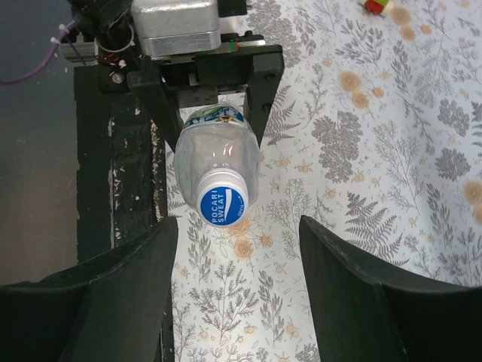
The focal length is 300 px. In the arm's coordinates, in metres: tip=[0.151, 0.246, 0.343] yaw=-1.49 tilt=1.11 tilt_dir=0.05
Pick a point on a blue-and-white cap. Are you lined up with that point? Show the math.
Blue-and-white cap: pixel (223, 204)
Going straight down, the gripper lands at: (236, 226)
Offset right in the image ≈ -0.008 m
Offset up in the image ≈ 0.012 m
Image right, in the arm's axes = (cos(yaw), sin(yaw)) = (cos(-1.49), sin(-1.49)) = (0.081, -0.997)
Image up, in the arm's axes = (-sin(yaw), cos(yaw)) = (0.997, 0.081)
Move = offset right × image right + offset up × image up = -0.008 × (0.081, -0.997) + 0.012 × (0.997, 0.081) = (0.011, 0.009) m
New position = tip + move = (0.151, 0.246) + (0.011, 0.009) = (0.162, 0.255) m
Distance to move = √(0.011² + 0.009²) = 0.014 m
Lined up (within 0.02 m)? 0.014 < 0.02, so yes
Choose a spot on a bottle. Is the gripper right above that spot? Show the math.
Bottle: pixel (216, 157)
Going straight down, the gripper lands at: (236, 226)
Offset right in the image ≈ -0.013 m
Offset up in the image ≈ 0.043 m
Image right, in the arm's axes = (cos(yaw), sin(yaw)) = (cos(-1.49), sin(-1.49)) = (0.081, -0.997)
Image up, in the arm's axes = (-sin(yaw), cos(yaw)) = (0.997, 0.081)
Move = offset right × image right + offset up × image up = -0.013 × (0.081, -0.997) + 0.043 × (0.997, 0.081) = (0.042, 0.016) m
New position = tip + move = (0.151, 0.246) + (0.042, 0.016) = (0.193, 0.262) m
Distance to move = √(0.042² + 0.016²) = 0.045 m
Lined up (within 0.02 m)? 0.045 ≥ 0.02, so no
